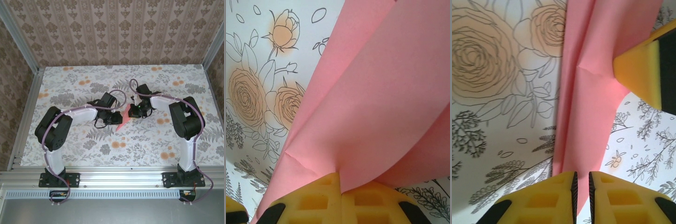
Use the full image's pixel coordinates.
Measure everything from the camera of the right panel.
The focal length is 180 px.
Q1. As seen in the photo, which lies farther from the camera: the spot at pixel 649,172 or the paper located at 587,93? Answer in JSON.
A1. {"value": "spot at pixel 649,172"}

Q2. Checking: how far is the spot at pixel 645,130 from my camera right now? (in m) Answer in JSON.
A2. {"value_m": 0.140}

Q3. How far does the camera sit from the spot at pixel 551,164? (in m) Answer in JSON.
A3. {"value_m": 0.110}

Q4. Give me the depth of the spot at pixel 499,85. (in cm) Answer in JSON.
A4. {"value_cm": 9.0}

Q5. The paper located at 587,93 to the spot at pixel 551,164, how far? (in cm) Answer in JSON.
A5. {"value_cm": 4.8}

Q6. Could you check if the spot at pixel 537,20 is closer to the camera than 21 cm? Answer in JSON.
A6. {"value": true}

